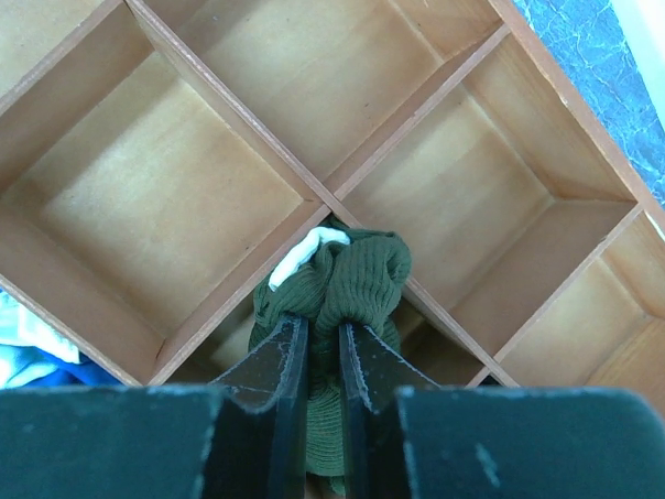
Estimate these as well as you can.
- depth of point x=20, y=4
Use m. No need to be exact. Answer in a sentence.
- Point x=20, y=4 sits 0.15 meters from the camera.
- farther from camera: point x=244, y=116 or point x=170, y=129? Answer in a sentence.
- Between point x=244, y=116 and point x=170, y=129, the one lying at greater depth is point x=170, y=129.
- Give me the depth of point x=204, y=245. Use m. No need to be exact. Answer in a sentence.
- Point x=204, y=245 lies at roughly 0.17 meters from the camera.
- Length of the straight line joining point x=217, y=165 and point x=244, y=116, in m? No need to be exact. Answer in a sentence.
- From point x=217, y=165 to point x=244, y=116 it is 0.05 meters.
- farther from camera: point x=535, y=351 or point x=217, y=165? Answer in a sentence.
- In this photo, of point x=535, y=351 and point x=217, y=165, the more distant one is point x=535, y=351.
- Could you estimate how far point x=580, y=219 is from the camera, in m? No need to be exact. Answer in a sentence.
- Seen from the camera, point x=580, y=219 lies at a depth of 0.18 meters.
